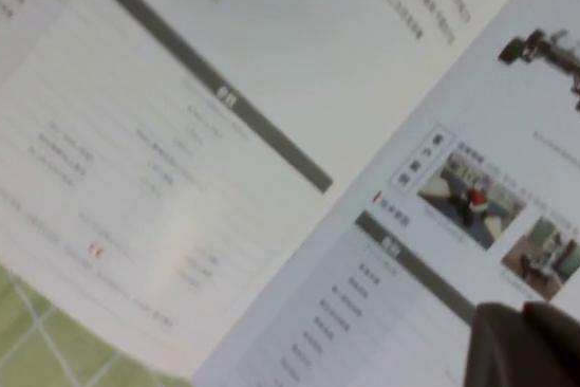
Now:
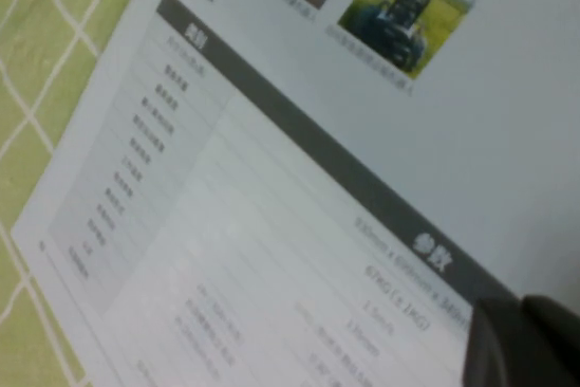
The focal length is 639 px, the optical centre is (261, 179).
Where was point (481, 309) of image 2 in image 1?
on the gripper
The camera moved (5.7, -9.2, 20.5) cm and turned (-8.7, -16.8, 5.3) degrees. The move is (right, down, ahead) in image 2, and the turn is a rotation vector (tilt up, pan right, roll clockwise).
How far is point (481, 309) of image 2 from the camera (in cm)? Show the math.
Same point in image 1: it moves with the camera, so can't triangulate
Estimated depth ≈ 11.3 cm
